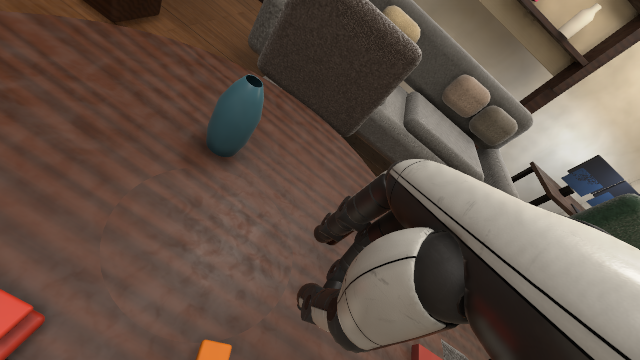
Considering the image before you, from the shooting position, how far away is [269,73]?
3.577 ft

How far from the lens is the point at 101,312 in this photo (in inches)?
15.59

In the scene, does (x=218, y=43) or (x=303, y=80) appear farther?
(x=218, y=43)

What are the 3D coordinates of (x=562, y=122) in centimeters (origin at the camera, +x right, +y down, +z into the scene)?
(286.3, -67.9, 321.2)

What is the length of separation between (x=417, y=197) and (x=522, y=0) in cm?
309.4

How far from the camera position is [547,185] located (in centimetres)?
274.9

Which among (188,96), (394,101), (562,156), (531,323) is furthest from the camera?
(562,156)

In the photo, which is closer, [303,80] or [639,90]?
[303,80]

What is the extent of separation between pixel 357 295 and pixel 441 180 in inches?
2.43

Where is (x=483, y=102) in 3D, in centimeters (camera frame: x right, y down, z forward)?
(134.2, -63.6, 223.3)

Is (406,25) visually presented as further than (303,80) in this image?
Yes

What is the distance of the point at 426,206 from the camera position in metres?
0.116

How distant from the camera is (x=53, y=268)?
39.4 cm

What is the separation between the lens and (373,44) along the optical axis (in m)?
0.921

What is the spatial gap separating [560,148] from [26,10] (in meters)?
4.980

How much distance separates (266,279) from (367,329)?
487mm

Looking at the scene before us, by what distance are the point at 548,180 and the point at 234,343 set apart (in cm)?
361.3

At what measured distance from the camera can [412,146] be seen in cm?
199.3

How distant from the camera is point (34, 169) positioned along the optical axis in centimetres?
44.8

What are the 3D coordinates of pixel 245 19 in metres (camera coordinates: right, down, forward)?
(-0.766, -1.649, 2.795)

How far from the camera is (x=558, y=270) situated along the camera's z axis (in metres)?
0.066

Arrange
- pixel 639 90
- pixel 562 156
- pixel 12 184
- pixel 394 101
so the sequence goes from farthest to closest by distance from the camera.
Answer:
pixel 562 156 > pixel 639 90 > pixel 394 101 > pixel 12 184

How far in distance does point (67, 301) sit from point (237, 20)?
9.610 ft
